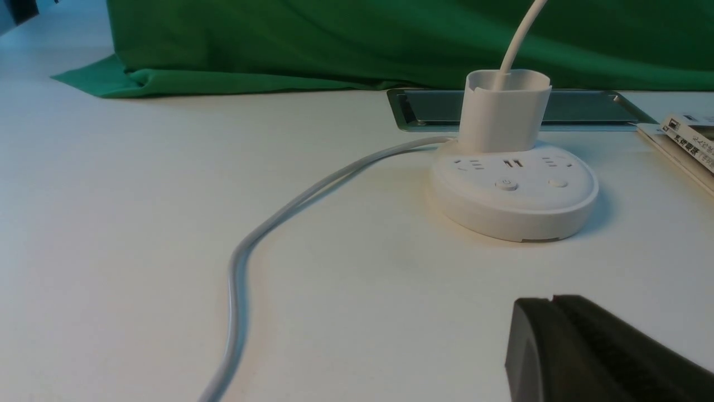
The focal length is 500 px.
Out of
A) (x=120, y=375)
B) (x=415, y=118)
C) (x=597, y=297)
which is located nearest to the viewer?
(x=120, y=375)

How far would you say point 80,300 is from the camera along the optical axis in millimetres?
312

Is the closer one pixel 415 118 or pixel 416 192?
pixel 416 192

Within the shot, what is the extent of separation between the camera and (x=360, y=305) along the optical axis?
1.034 feet

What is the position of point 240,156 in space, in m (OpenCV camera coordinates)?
(-0.110, -0.047, 0.465)

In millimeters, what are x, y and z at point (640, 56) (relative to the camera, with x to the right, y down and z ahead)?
(333, -179, 600)

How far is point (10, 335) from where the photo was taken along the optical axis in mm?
287

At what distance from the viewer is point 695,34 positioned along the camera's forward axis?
584 mm

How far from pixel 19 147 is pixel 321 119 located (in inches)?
11.11

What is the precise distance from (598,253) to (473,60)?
0.303 m

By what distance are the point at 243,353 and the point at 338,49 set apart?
15.59 inches

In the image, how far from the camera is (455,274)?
0.342 meters

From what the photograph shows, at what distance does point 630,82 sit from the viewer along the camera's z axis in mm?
610

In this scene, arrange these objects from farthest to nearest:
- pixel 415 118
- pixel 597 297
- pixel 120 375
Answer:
pixel 415 118
pixel 597 297
pixel 120 375

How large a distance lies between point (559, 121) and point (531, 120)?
0.471 ft

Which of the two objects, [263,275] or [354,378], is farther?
[263,275]

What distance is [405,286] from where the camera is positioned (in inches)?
13.00

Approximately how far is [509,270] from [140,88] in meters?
0.438

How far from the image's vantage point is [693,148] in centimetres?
45.6

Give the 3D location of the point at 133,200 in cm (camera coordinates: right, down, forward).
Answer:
(-17.9, -0.5, 40.1)

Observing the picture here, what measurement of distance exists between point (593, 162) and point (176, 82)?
44.0cm

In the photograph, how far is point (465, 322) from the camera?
0.307 metres
